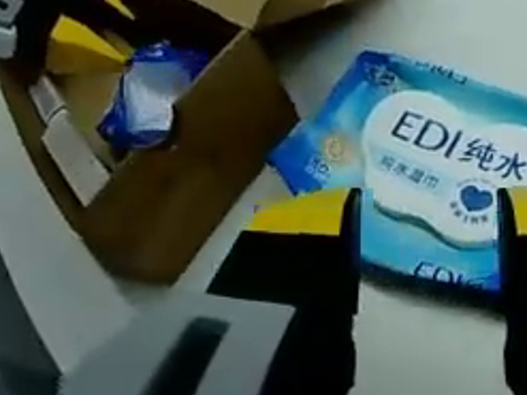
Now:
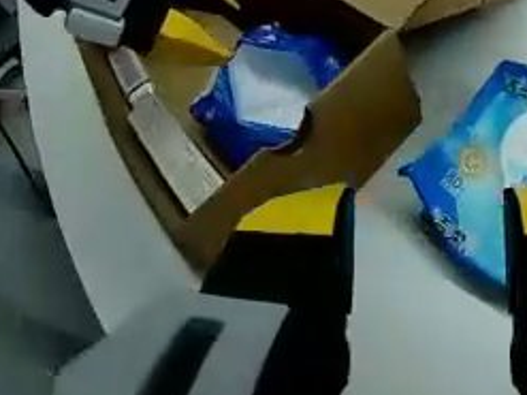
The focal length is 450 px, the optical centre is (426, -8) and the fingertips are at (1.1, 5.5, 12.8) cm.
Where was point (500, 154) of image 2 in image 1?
[361, 139]
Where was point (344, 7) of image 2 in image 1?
[210, 15]
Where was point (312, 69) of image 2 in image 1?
[192, 77]
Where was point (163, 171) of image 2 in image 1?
[68, 179]
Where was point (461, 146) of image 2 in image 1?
[324, 134]
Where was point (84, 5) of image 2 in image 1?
out of view
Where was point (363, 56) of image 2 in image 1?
[220, 56]
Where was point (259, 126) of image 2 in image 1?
[148, 132]
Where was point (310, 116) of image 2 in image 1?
[178, 114]
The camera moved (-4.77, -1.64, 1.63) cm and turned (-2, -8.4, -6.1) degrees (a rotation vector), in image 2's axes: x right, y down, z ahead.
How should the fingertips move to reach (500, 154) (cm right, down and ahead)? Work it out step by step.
Match in image 1: (361, 139)
Lens distortion: too large to triangulate
Estimated depth ≈ 22.4 cm
Right of the camera ≈ 3.9 cm
Down from the camera ≈ 8.6 cm
Offset = (right, down, depth) - fingertips = (3.9, 8.6, 22.4) - (1.1, 5.5, 12.8) = (2.8, 3.1, 9.6) cm
Would closing now pinch that exact spot? no
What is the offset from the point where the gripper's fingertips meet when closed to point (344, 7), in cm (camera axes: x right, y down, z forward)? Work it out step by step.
Match in image 1: (210, 15)
Lens distortion: too large to triangulate
Estimated depth ≈ 25.7 cm
Right of the camera = (x - centre x) × depth / focal length = (344 - 426) × 25.7 / 450 = -4.7 cm
Down from the camera = (y - centre y) × depth / focal length = (7 - (-8)) × 25.7 / 450 = 0.9 cm
Offset = (right, down, depth) - fingertips = (-4.7, 0.9, 25.7) - (1.1, 5.5, 12.8) = (-5.8, -4.6, 12.9) cm
Would closing now pinch that exact spot? no
